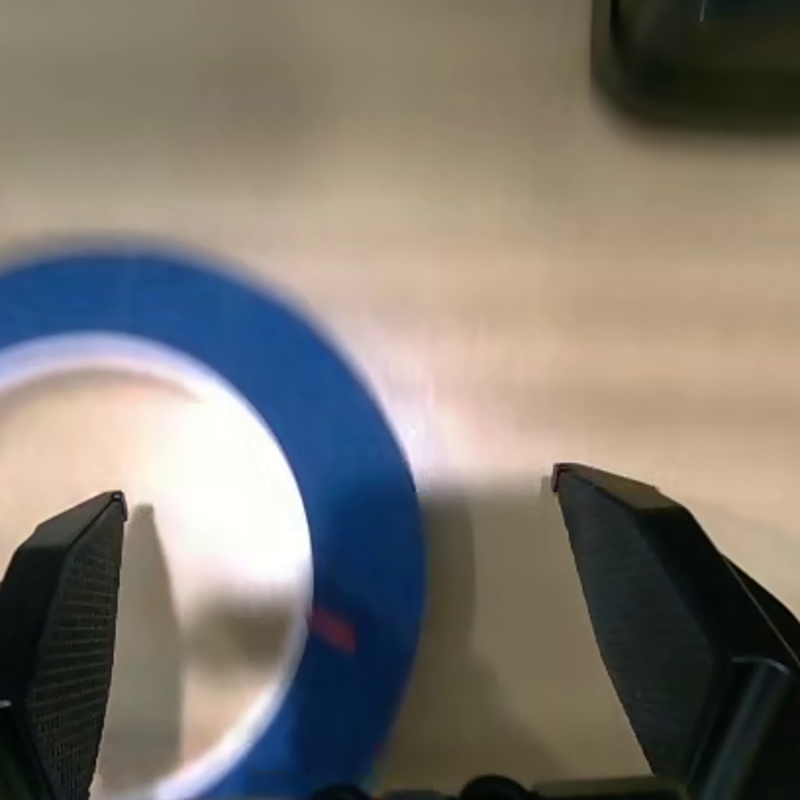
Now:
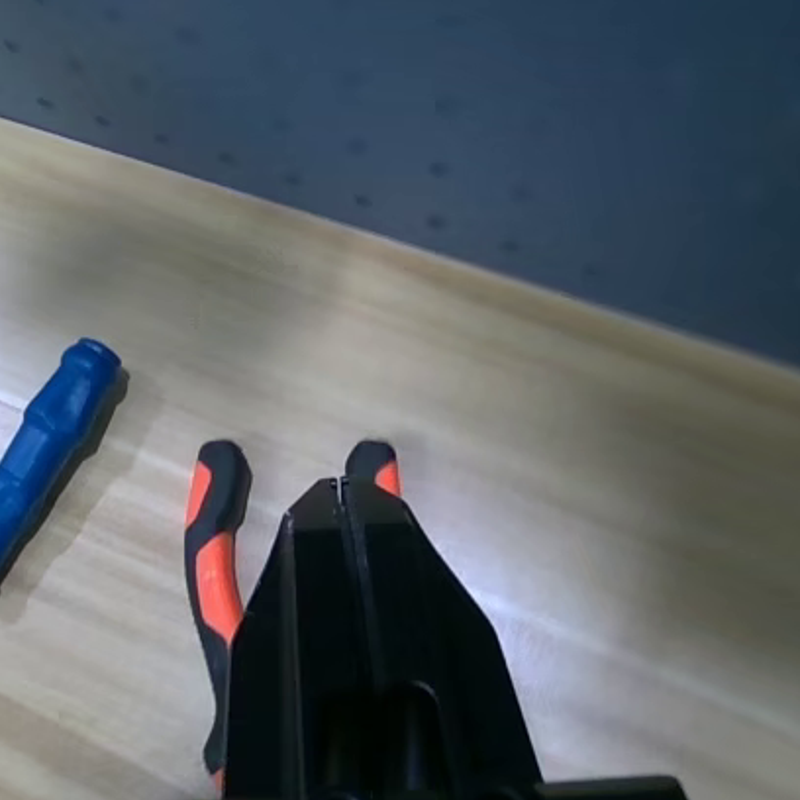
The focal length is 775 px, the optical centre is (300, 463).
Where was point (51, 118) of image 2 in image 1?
out of view
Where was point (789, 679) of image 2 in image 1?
[173, 175]
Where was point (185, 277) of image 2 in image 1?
out of view
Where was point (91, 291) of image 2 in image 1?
out of view
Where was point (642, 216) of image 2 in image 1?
out of view
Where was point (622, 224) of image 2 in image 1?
out of view
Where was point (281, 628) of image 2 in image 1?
on the gripper
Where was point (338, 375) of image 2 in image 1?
out of view
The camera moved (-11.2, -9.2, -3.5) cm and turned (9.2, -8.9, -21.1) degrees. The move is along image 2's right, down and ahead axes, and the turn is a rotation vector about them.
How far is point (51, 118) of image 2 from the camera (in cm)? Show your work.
Match in image 1: out of view, so can't triangulate
Depth ≈ 27.0 cm
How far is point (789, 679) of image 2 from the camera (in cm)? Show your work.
Match in image 1: (173, 175)
Lens distortion: small
Corrected for the turn = (173, 175) rotated by (-9.2, 8.9, 21.1) degrees = (379, 305)
Disparity in x = 379 − 789 = -410 px
Pixels from centre = 379 − 300 = 79 px
Depth = (focal length × move right − pixels from centre × move ahead) ÷ disparity = (775 × (-11.2) − 79 × (-3.5)) ÷ (-410) = (-8680 − (-276.5)) ÷ (-410) = -8403.5 ÷ (-410) = 20.5 cm
